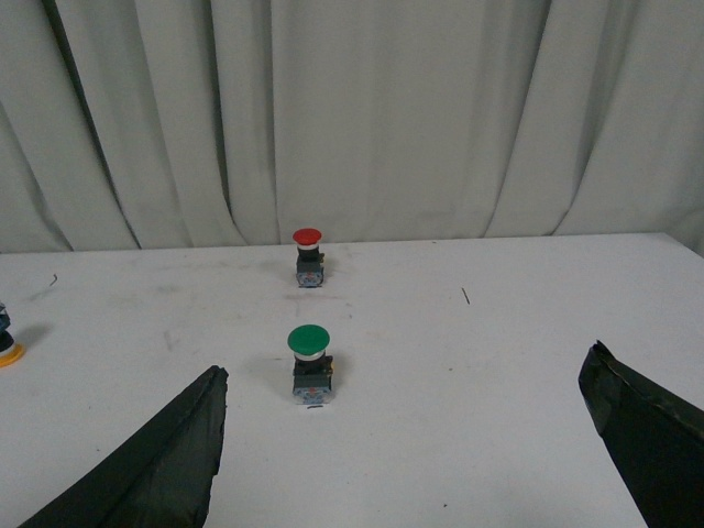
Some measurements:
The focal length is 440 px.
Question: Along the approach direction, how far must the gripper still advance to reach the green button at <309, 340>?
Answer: 23.8 cm

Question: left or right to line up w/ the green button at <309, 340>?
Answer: left

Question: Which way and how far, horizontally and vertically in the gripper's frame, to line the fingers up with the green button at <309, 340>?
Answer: left by 4.8 cm, down by 18.7 cm

